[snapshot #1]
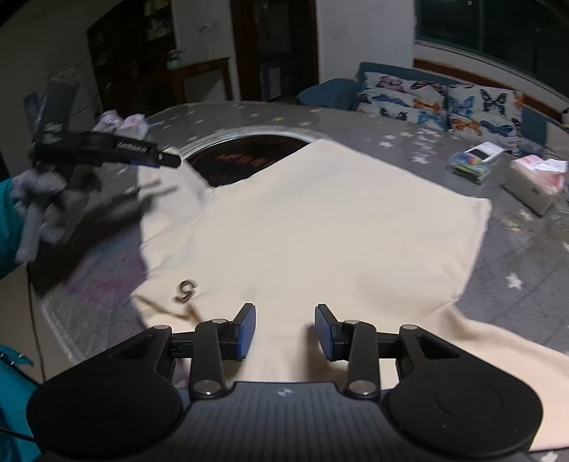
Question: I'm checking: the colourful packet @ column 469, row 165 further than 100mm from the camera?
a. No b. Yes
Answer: b. Yes

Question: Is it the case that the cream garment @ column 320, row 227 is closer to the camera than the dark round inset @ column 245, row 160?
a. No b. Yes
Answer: b. Yes

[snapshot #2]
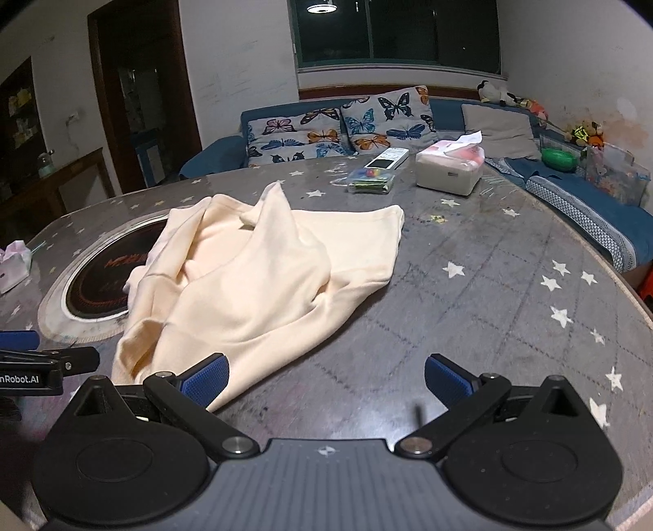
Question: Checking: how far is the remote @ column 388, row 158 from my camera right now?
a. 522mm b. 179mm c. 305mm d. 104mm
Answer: a. 522mm

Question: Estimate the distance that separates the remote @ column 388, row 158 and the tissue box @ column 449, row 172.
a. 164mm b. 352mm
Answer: a. 164mm

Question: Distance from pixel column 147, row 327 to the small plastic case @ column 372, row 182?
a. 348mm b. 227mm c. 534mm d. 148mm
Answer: a. 348mm

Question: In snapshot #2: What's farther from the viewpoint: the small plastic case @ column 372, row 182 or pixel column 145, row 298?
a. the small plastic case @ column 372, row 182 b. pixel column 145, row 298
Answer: a. the small plastic case @ column 372, row 182

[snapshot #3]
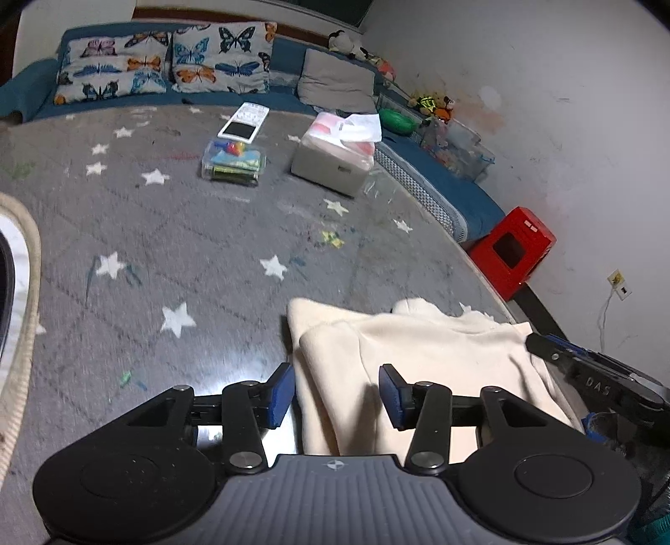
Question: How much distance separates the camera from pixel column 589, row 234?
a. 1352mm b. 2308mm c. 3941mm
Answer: a. 1352mm

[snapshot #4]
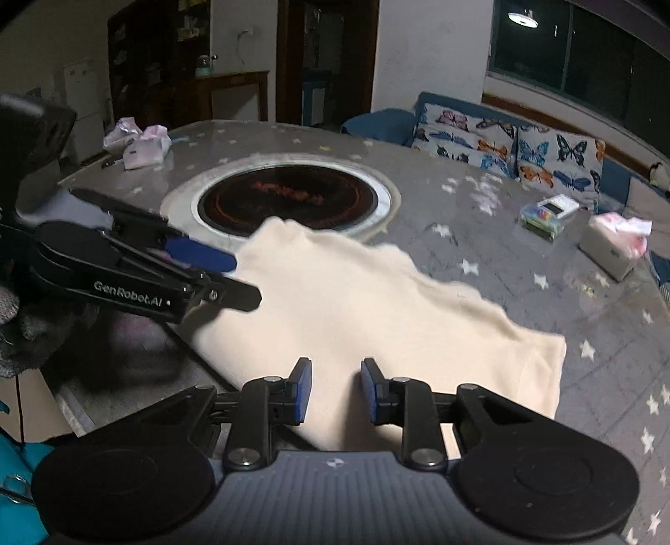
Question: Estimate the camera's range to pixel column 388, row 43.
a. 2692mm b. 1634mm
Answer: b. 1634mm

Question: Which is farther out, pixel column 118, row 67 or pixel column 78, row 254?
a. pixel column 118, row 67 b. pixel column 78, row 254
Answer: a. pixel column 118, row 67

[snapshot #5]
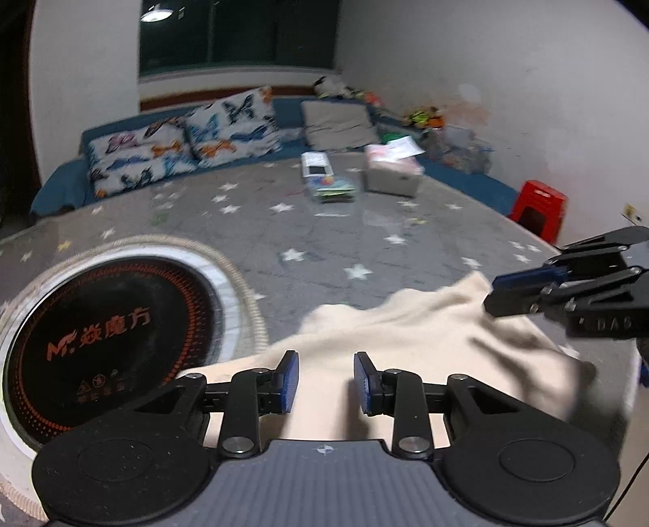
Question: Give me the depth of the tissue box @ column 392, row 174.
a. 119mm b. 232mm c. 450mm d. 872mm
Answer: c. 450mm

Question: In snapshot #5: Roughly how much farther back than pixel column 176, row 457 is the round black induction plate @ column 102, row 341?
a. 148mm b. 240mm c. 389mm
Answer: a. 148mm

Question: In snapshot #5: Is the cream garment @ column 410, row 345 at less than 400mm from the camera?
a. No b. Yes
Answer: b. Yes

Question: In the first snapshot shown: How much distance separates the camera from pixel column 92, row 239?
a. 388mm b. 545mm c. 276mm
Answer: c. 276mm

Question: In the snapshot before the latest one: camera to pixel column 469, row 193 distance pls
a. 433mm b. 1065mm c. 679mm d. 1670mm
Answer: a. 433mm

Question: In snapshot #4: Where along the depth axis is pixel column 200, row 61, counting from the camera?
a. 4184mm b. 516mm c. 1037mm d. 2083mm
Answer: d. 2083mm

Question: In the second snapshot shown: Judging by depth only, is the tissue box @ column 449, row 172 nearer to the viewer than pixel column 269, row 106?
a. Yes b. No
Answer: a. Yes

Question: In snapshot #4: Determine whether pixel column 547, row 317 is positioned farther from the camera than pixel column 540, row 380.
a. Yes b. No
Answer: a. Yes

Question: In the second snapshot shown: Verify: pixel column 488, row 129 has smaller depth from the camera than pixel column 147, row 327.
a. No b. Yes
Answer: a. No

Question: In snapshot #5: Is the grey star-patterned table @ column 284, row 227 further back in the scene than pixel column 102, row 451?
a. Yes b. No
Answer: a. Yes

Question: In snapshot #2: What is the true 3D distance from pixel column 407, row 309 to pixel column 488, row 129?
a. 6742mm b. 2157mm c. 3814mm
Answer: b. 2157mm

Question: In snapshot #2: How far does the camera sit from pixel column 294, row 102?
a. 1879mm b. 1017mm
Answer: a. 1879mm

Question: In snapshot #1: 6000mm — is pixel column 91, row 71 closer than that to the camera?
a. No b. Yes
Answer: b. Yes

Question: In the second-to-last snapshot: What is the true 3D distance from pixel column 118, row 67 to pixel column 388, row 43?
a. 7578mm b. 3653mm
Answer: b. 3653mm

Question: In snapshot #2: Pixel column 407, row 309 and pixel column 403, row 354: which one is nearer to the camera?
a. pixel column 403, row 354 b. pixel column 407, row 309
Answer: a. pixel column 403, row 354

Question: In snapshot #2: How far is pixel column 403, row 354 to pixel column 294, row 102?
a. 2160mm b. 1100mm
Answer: a. 2160mm

